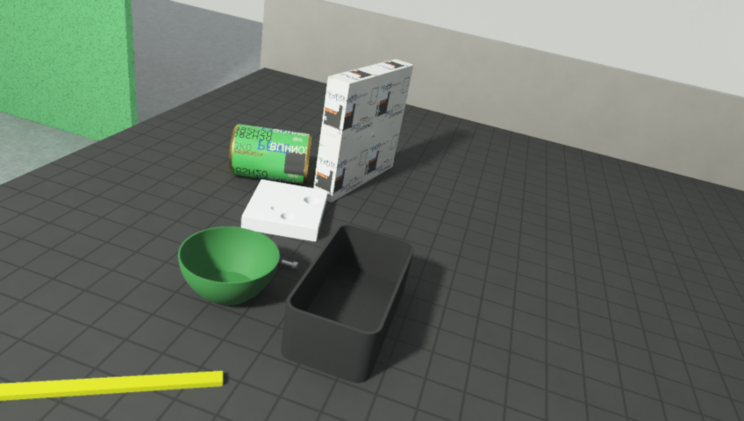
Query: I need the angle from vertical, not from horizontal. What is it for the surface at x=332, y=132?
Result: Approx. 0 degrees
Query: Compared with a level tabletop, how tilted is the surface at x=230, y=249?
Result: Approx. 62 degrees
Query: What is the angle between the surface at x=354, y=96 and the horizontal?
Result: Approx. 90 degrees
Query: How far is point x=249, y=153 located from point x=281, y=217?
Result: Approx. 4.7 inches
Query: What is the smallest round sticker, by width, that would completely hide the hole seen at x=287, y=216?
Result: Approx. 0.7 inches
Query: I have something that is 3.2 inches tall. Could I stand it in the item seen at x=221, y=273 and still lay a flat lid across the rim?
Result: No
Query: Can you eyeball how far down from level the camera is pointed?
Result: Approx. 29 degrees
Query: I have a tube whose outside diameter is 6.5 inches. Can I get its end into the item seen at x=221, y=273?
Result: No
